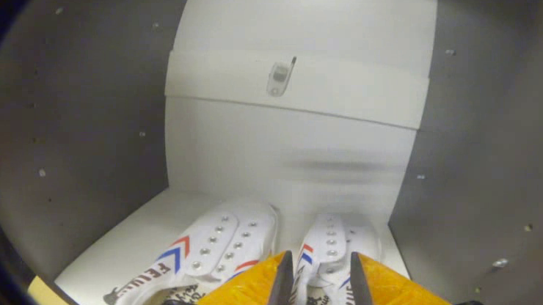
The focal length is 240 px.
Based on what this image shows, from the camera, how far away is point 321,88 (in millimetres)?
260

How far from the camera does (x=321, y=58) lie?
0.824ft

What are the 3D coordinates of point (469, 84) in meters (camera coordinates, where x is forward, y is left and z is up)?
(0.142, -0.159, 0.069)

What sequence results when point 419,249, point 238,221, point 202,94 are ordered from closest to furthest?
1. point 419,249
2. point 238,221
3. point 202,94

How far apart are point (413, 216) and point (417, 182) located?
4.3 centimetres

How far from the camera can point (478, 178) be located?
0.120m

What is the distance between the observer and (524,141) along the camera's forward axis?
7.8 centimetres

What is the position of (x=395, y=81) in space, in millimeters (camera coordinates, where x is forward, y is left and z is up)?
(237, -136, 97)

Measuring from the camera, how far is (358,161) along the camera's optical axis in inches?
10.76

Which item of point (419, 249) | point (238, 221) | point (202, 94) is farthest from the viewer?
point (202, 94)

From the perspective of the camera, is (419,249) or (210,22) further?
(210,22)

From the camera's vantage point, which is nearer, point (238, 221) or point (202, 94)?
point (238, 221)

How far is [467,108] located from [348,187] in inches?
7.12

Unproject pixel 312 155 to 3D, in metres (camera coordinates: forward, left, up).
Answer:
(0.285, -0.048, -0.003)

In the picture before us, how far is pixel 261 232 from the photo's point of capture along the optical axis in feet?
0.744

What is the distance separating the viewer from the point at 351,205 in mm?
294

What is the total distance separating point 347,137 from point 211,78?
0.187m

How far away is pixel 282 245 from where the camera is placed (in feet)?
0.832

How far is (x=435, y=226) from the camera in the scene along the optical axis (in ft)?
0.541

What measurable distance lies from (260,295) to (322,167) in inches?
8.42

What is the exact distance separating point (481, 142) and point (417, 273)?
152mm

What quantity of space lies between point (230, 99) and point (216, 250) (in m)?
0.194

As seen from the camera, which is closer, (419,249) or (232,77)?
(419,249)
